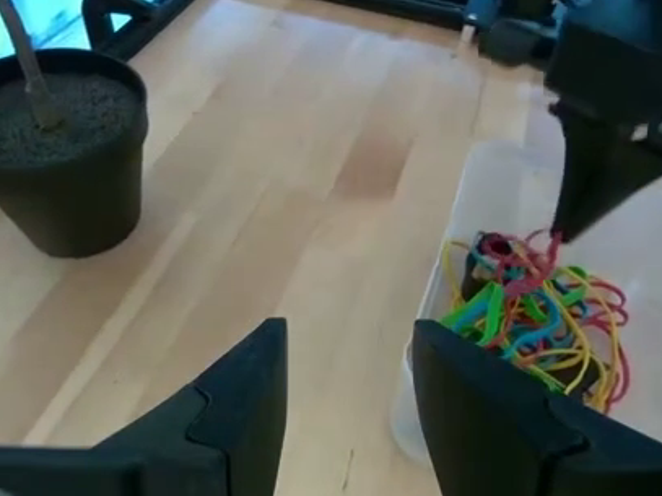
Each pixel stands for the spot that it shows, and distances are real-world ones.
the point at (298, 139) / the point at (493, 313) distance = 24 cm.
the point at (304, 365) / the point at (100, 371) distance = 12 cm.
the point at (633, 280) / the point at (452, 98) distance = 23 cm.
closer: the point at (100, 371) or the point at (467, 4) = The point at (100, 371).
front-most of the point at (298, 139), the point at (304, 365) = The point at (304, 365).
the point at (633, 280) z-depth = 39 cm.
